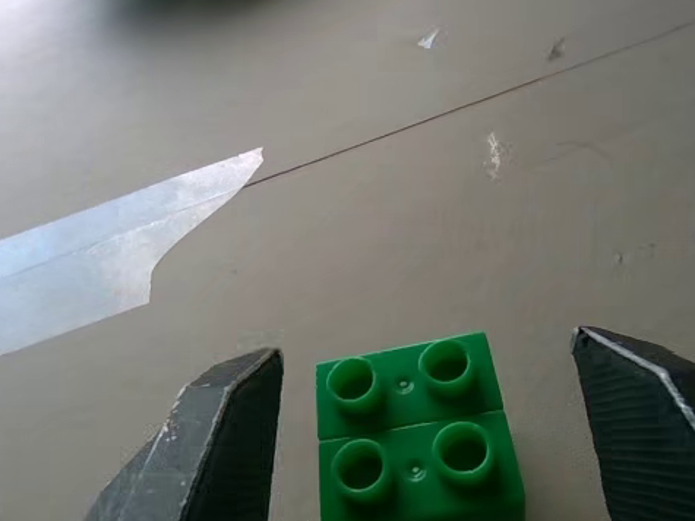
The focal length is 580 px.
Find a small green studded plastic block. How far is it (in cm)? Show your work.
Location: (419, 455)
Edge pixels: (319, 473), (514, 447)
Span in pixels = sqrt((514 - 319)**2 + (473 - 447)**2) = 197 px
True span ~ 3.2 cm
Depth = focal length * true span / span in pixels = 580 * 3.2 / 197 = 9.4 cm
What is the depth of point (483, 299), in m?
0.156
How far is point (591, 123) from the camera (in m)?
0.188
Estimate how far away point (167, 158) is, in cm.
23.8
